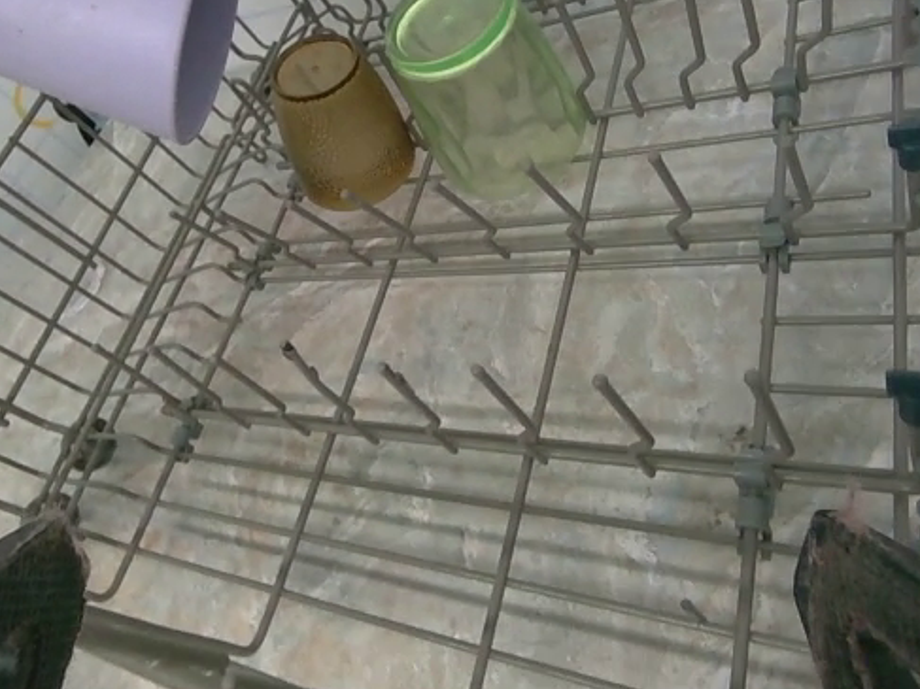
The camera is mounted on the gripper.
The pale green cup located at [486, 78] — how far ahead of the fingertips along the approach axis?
10.5 in
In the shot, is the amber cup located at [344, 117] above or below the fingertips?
above
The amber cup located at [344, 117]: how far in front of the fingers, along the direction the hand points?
12.4 in
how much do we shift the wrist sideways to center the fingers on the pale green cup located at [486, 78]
0.9 in right
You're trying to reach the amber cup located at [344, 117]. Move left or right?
left
